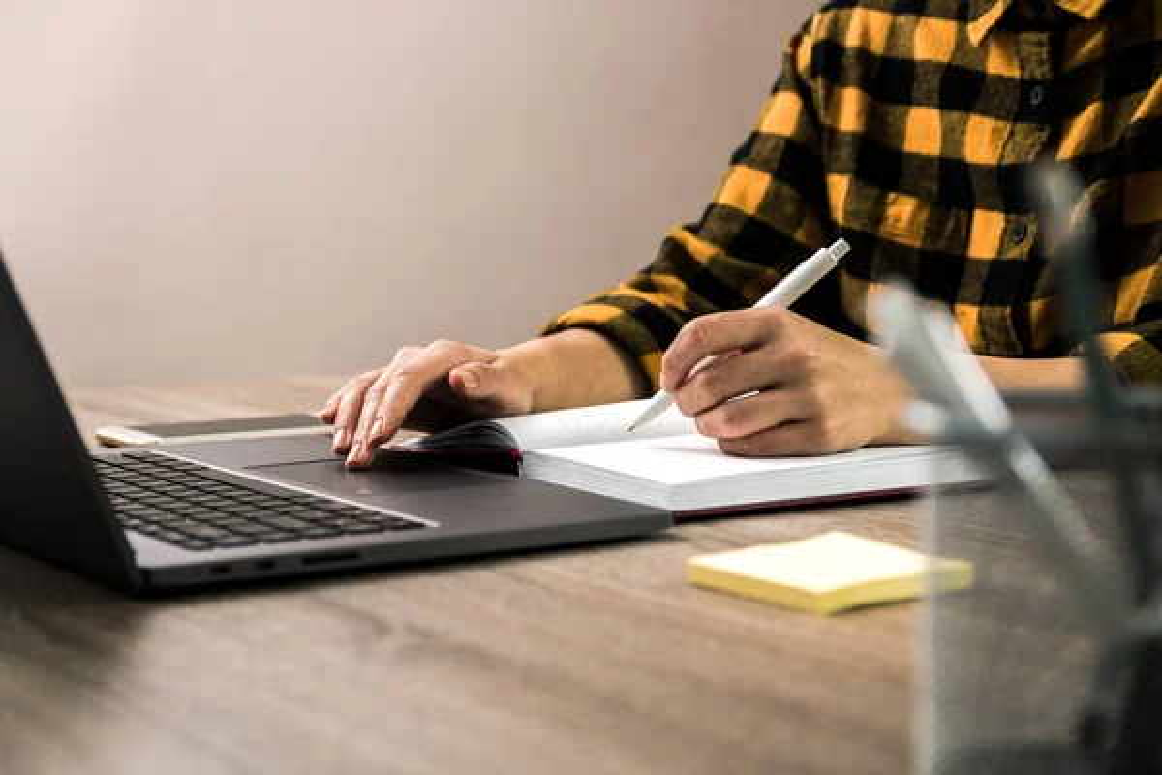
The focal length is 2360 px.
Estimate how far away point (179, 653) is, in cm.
79.9
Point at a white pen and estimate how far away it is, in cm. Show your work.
Position in the image: (769, 299)
Edges: (630, 429), (845, 241)
Span in pixels = sqrt((845 - 630)**2 + (429 - 241)**2) = 286 px
True span ~ 14.0 cm
Distance = focal length * true span / span in pixels = 2360 * 14.0 / 286 = 115.5 cm
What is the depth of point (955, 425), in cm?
60.4
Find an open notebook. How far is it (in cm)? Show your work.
Position in the image: (682, 460)
Edges: (392, 448), (978, 477)
Span in pixels = sqrt((978 - 392)**2 + (477 - 448)**2) = 587 px
True span ~ 25.8 cm
Distance = focal length * true span / span in pixels = 2360 * 25.8 / 587 = 103.7 cm
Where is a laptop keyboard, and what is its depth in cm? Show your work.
Position in the image: (225, 506)
Edges: (101, 483), (427, 526)
Span in pixels = sqrt((427 - 101)**2 + (526 - 483)**2) = 329 px
True span ~ 13.2 cm
Distance = focal length * true span / span in pixels = 2360 * 13.2 / 329 = 94.7 cm
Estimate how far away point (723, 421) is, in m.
1.07
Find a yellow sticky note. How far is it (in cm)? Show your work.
Position in the image: (827, 572)
Edges: (686, 572), (971, 574)
Span in pixels = sqrt((971 - 686)**2 + (574 - 572)**2) = 285 px
True span ~ 10.3 cm
Distance = focal length * true span / span in pixels = 2360 * 10.3 / 285 = 85.3 cm
